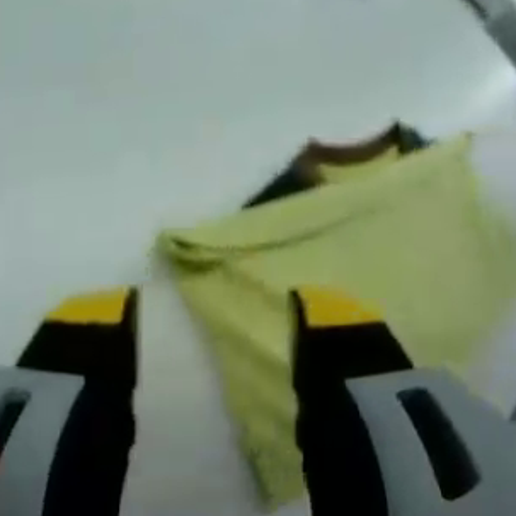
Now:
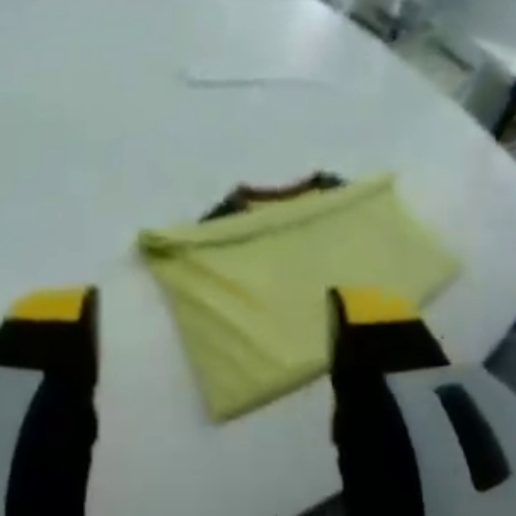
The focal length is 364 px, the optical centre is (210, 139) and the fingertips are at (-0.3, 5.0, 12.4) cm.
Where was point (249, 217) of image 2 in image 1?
[319, 196]
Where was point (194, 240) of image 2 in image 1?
[241, 246]
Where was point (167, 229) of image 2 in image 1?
[201, 223]
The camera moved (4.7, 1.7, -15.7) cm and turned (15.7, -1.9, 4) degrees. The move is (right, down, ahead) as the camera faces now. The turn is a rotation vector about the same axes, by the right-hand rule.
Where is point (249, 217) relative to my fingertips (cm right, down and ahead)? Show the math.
In image 1: (319, 196)
Lens distortion: small
With the camera's turn undone = (319, 196) rotated by (-15.7, 1.9, -4) degrees = (350, 298)
Parallax in x = 350 - 249 = 101 px
Pixels from centre = 350 - 210 = 140 px
Depth = (focal length × move right - pixels from centre × move ahead) / parallax = (364 × 4.7 - 140 × (-15.7)) / 101 = (1710.8 - (-2198)) / 101 = 3908.8 / 101 = 38.7 cm
Right of the camera ≈ 4.3 cm
Down from the camera ≈ 8.4 cm
Offset = (right, down, depth) - fingertips = (4.3, 8.4, 38.7) - (-0.3, 5.0, 12.4) = (4.6, 3.4, 26.3) cm
Would the fingertips close on that exact spot? no
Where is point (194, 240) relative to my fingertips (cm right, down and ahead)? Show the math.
In image 1: (241, 246)
Lens distortion: small
With the camera's turn undone = (241, 246) rotated by (-15.7, 1.9, -4) degrees = (270, 364)
Parallax in y = 364 - 240 = 124 px
Pixels from centre = 364 - 139 = 225 px
Depth = (focal length × move down - pixels from centre × move ahead) / parallax = (364 × 1.7 - 225 × (-15.7)) / 124 = (618.8 - (-3532.5)) / 124 = 4151.3 / 124 = 33.5 cm
Right of the camera ≈ -1.4 cm
Down from the camera ≈ 9.6 cm
Offset = (right, down, depth) - fingertips = (-1.4, 9.6, 33.5) - (-0.3, 5.0, 12.4) = (-1.1, 4.6, 21.1) cm
Would the fingertips close on that exact spot? no
